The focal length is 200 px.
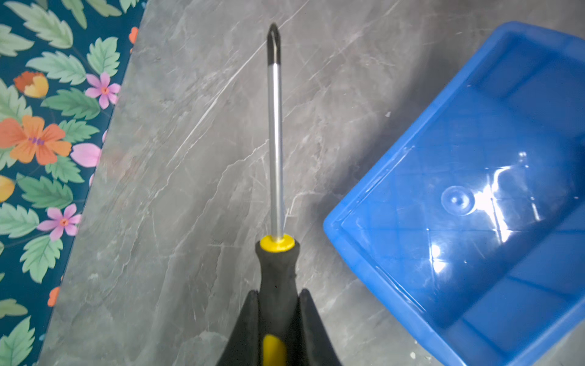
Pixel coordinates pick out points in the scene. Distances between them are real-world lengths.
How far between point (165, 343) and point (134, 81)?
434mm

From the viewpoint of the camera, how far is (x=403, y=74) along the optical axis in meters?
0.227

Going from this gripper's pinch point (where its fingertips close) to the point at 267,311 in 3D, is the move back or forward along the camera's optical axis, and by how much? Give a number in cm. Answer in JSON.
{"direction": "back", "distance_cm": 2.4}

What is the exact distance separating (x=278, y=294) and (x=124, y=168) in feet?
1.364

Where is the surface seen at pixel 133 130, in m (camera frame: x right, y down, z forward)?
(-0.276, -0.091, 0.377)

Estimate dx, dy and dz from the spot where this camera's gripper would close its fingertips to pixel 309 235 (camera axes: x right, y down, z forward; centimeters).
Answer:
(2.9, 0.4, 13.5)

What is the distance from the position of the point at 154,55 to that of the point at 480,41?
500 mm

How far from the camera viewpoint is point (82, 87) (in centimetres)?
37.6

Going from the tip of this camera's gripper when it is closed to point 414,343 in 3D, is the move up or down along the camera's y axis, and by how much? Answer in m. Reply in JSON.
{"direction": "down", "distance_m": 0.081}

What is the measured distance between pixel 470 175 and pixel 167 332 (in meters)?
0.386

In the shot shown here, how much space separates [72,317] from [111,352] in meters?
0.116

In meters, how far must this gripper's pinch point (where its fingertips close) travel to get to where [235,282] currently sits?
0.178

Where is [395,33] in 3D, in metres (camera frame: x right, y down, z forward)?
(0.131, -0.164, 0.239)

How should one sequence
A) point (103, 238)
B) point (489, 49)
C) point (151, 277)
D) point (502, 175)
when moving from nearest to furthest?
1. point (489, 49)
2. point (502, 175)
3. point (151, 277)
4. point (103, 238)

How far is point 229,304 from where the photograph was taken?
0.248m

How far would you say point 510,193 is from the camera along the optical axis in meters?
0.175

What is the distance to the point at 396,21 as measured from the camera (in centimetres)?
24.1

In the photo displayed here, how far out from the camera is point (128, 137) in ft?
1.245

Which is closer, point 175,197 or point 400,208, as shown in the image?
point 400,208

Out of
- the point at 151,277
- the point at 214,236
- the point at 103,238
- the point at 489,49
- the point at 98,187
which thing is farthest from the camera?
the point at 98,187

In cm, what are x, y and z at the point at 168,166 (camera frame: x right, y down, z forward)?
(-18.5, -2.6, 32.9)

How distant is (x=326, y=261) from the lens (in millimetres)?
217

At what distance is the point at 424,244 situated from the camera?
18.9 cm

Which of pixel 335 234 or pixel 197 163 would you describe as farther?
pixel 197 163

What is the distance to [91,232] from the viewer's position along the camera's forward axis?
1.205 ft

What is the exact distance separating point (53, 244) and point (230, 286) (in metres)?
0.366

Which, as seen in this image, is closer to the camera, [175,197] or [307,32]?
[307,32]
